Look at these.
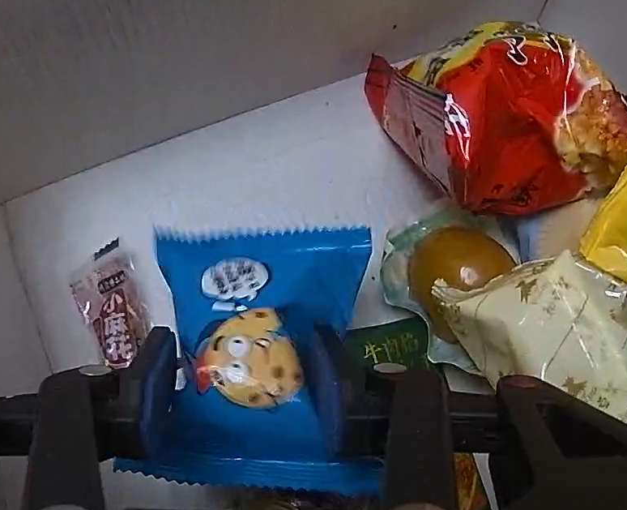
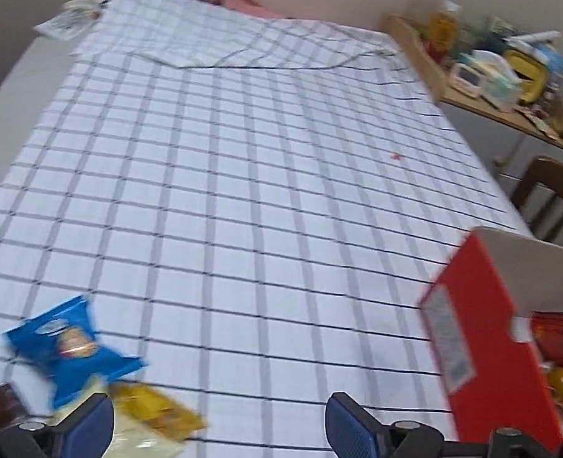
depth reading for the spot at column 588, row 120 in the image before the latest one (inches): 7.2
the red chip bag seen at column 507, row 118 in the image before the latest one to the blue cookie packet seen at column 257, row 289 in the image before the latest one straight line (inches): 3.8
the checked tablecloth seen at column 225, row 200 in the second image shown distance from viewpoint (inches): 19.3
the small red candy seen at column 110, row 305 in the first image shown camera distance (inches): 8.3
